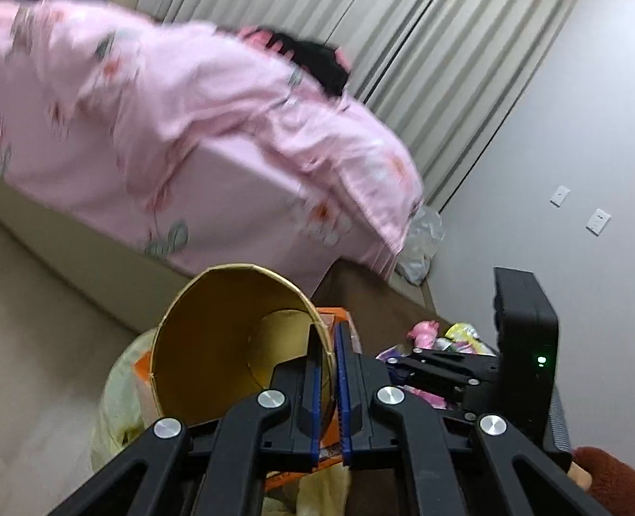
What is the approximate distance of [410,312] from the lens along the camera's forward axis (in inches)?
20.97

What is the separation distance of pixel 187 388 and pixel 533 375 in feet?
0.520

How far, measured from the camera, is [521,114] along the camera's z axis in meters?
1.726

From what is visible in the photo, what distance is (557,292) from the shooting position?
95.8 centimetres

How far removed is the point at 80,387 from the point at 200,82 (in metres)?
0.698

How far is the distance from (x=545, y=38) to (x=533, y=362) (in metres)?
2.696

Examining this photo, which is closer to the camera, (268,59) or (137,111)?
(137,111)

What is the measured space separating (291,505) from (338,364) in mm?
195

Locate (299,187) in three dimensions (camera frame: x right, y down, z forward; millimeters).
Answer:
(-30, -116, 535)

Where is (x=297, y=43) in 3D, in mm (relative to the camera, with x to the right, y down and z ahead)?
(-50, -516, 670)

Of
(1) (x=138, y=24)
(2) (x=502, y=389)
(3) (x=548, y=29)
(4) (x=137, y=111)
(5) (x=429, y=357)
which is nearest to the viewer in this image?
(2) (x=502, y=389)

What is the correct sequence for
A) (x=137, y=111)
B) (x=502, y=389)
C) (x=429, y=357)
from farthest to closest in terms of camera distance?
(x=137, y=111), (x=429, y=357), (x=502, y=389)

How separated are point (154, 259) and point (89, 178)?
0.227 metres

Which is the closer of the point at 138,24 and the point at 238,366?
the point at 238,366

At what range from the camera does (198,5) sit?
180.7 cm

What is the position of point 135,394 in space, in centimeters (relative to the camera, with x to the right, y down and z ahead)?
(-14.7, 11.0, 22.0)

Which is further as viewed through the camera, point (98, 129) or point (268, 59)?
point (268, 59)

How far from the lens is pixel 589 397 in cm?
63.1

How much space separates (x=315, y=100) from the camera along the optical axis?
2.372ft

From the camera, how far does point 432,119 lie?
6.705 ft

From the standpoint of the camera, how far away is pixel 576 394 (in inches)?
26.82

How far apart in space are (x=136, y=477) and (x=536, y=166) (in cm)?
186.2

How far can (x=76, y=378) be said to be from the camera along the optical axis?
0.581 m
